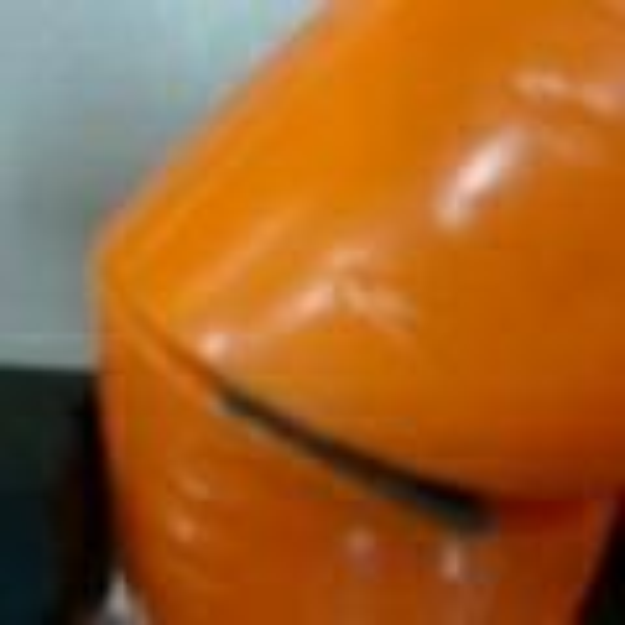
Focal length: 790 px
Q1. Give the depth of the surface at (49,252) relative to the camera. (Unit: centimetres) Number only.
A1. 7.4

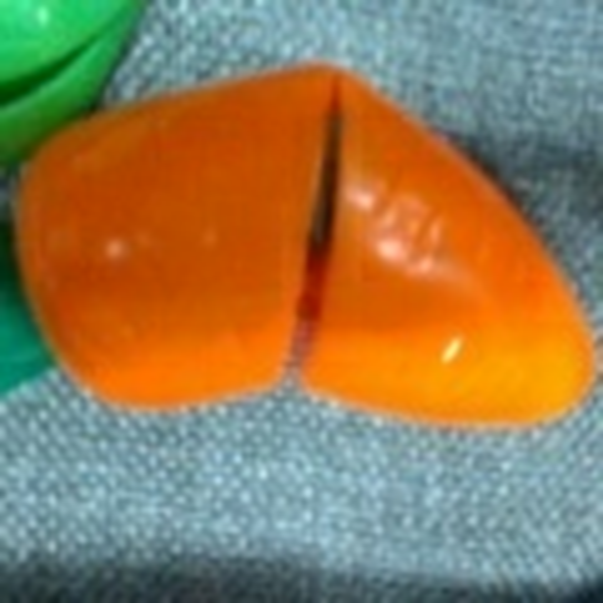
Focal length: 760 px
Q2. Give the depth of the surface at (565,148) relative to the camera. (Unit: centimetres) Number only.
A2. 10.1

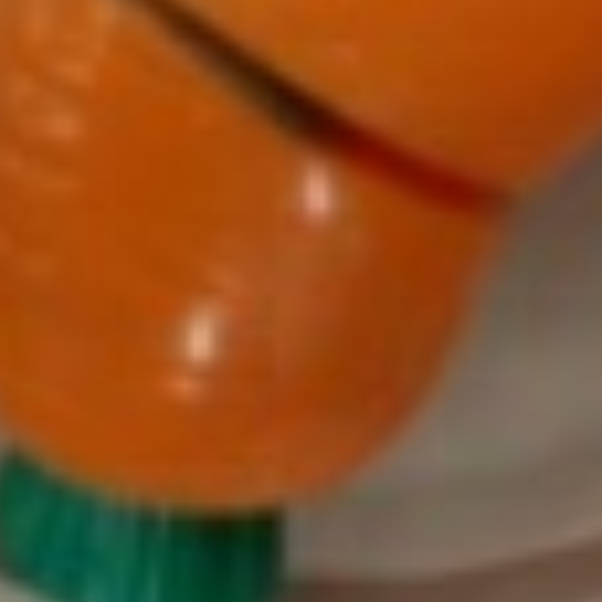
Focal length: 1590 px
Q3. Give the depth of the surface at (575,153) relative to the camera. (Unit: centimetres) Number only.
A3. 8.8

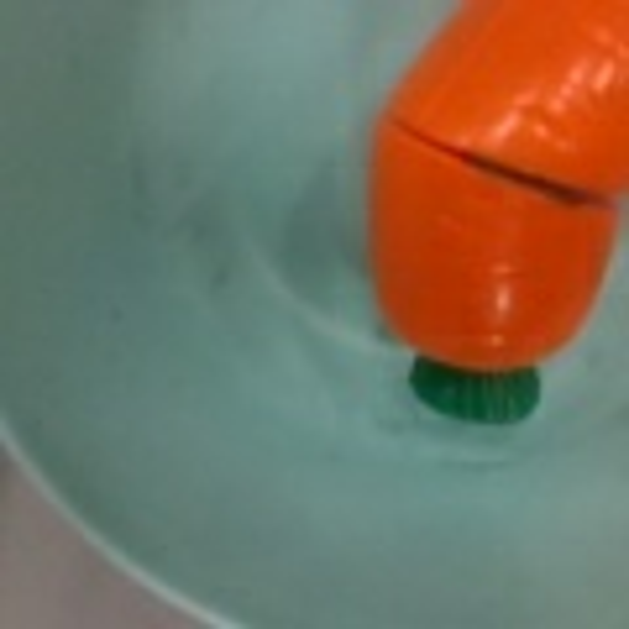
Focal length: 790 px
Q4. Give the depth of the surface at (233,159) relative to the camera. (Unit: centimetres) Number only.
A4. 12.7

